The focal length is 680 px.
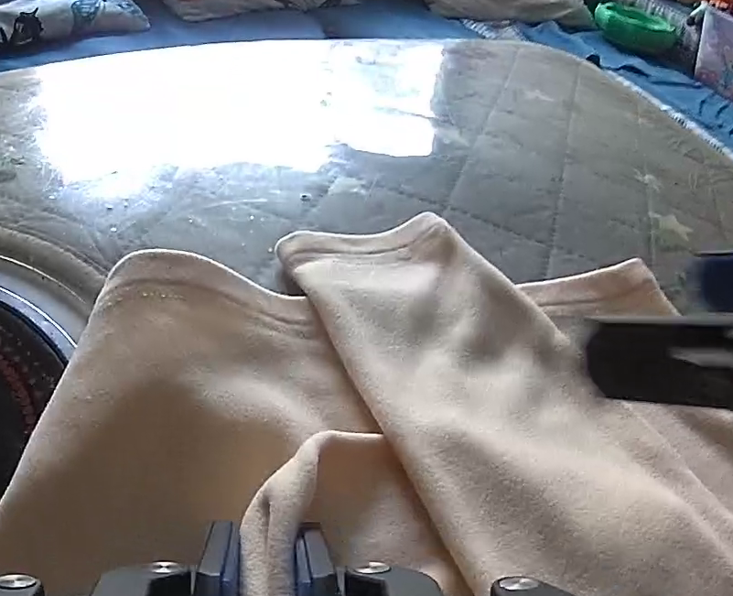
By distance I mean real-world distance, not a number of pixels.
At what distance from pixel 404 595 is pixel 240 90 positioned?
0.375m

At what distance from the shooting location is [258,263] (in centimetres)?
27.3

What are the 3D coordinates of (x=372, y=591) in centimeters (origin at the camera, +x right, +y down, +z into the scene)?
(0.2, 4.5, 9.8)

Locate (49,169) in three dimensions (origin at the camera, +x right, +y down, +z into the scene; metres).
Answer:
(-0.156, -0.068, 0.311)

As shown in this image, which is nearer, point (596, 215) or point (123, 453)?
point (123, 453)

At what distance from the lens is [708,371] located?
0.406ft

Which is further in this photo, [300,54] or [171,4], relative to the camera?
[171,4]

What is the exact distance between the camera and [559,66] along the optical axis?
22.34 inches

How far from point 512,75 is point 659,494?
0.410 metres

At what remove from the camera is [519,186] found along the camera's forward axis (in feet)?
1.198

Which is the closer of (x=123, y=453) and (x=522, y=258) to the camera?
(x=123, y=453)

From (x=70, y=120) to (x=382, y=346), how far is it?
250 millimetres

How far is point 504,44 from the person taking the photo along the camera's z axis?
0.590 metres

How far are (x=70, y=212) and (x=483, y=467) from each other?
212 mm

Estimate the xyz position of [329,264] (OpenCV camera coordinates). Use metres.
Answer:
(-0.014, -0.013, 0.261)

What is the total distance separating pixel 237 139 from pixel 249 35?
129.8cm

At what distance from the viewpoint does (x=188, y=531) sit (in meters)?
0.163

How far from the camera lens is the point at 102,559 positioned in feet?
0.501

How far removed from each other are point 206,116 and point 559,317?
22.9 cm

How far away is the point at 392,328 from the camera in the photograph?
0.772ft

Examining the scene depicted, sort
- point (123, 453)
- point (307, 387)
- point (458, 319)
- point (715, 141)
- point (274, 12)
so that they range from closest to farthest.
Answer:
point (123, 453)
point (307, 387)
point (458, 319)
point (715, 141)
point (274, 12)

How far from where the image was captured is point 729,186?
1.449 ft

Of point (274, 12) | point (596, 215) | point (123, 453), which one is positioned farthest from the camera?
point (274, 12)
